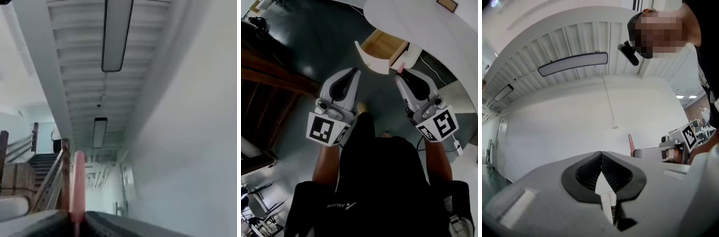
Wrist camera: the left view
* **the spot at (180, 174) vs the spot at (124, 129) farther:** the spot at (124, 129)
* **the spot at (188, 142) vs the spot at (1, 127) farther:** the spot at (1, 127)
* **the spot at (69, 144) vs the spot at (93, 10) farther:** the spot at (69, 144)
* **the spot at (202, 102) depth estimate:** 1.34 metres
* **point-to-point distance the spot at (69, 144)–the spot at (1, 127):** 1.92 metres
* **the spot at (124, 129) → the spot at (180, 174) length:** 2.44 metres
